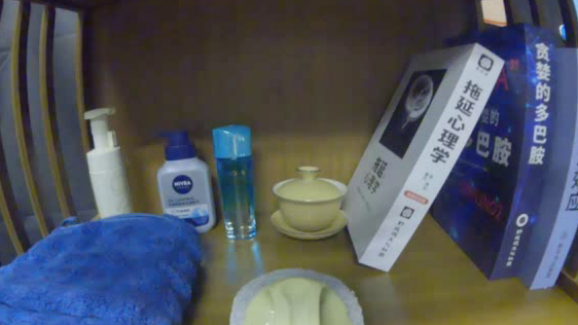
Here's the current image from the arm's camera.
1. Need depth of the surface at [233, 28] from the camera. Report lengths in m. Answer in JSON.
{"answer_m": 0.39}
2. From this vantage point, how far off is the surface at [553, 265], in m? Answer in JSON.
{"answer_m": 0.22}
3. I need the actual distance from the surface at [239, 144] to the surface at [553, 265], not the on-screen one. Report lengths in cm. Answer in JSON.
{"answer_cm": 33}
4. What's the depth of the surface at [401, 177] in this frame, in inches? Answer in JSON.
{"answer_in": 11}
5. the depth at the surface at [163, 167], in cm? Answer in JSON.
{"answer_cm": 36}
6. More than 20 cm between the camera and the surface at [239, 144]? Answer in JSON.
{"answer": true}
